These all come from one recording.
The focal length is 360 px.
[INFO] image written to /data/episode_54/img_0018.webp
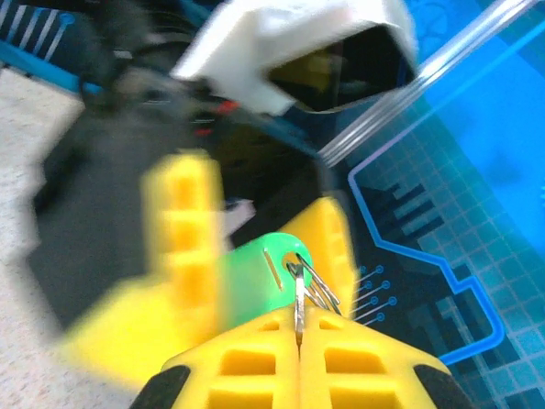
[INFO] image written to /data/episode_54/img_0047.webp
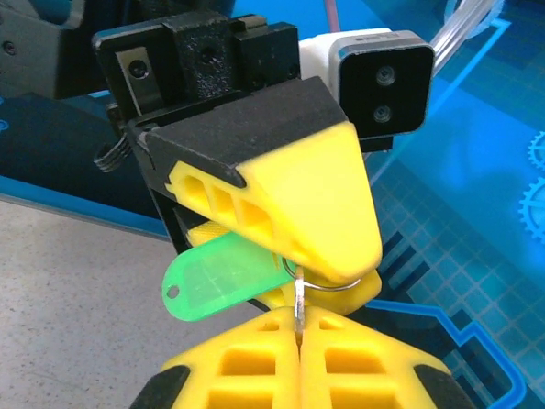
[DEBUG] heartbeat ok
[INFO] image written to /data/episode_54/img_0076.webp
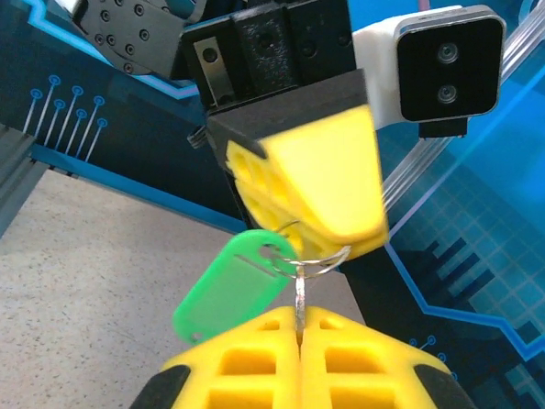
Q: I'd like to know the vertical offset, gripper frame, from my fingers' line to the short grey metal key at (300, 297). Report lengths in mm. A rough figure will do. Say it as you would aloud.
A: Eleven millimetres up.
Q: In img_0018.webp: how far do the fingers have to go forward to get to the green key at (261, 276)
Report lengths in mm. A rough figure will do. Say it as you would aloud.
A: Twenty-five millimetres.
